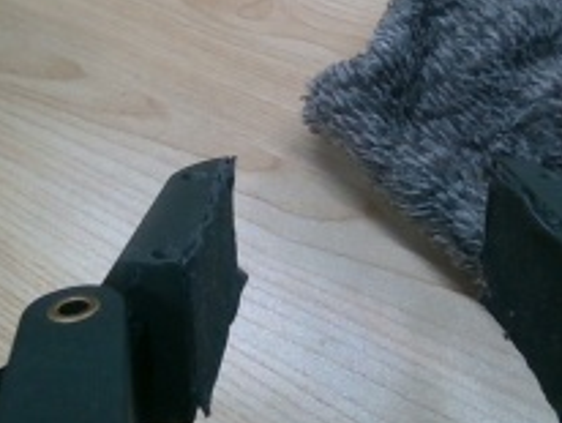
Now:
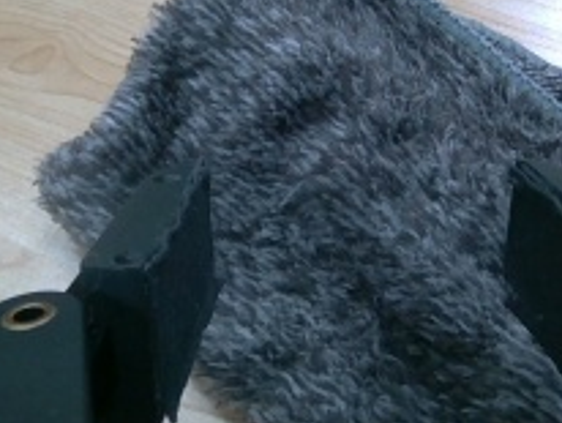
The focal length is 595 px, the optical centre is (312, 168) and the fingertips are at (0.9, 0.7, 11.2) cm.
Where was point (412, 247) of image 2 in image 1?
out of view
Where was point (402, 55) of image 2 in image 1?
out of view
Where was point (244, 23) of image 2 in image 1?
out of view
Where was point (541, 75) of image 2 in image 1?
out of view
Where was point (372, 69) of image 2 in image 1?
out of view
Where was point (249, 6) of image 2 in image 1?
out of view
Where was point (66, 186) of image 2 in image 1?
[344, 97]
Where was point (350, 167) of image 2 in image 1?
out of view
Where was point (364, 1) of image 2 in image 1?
out of view
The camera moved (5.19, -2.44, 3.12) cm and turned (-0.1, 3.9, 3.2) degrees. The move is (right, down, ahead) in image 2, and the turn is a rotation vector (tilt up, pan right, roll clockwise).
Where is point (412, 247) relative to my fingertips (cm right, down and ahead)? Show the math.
Match in image 1: out of view, so can't triangulate
Depth: about 12.7 cm
Right of the camera = (x - centre x) * depth / focal length = (412 - 312) * 12.7 / 595 = 2.1 cm
Down from the camera = (y - centre y) * depth / focal length = (247 - 168) * 12.7 / 595 = 1.7 cm
From the fingertips = (right, down, depth) - fingertips = (2.1, 1.7, 12.7) - (0.9, 0.7, 11.2) = (1.2, 1.0, 1.5) cm
Between the fingers? maybe
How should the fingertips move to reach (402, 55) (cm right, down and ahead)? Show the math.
Match in image 1: out of view, so can't triangulate
Depth: about 16.2 cm
Right of the camera = (x - centre x) * depth / focal length = (402 - 312) * 16.2 / 595 = 2.5 cm
Down from the camera = (y - centre y) * depth / focal length = (55 - 168) * 16.2 / 595 = -3.1 cm
From the fingertips = (right, down, depth) - fingertips = (2.5, -3.1, 16.2) - (0.9, 0.7, 11.2) = (1.6, -3.8, 5.0) cm
Between the fingers? no
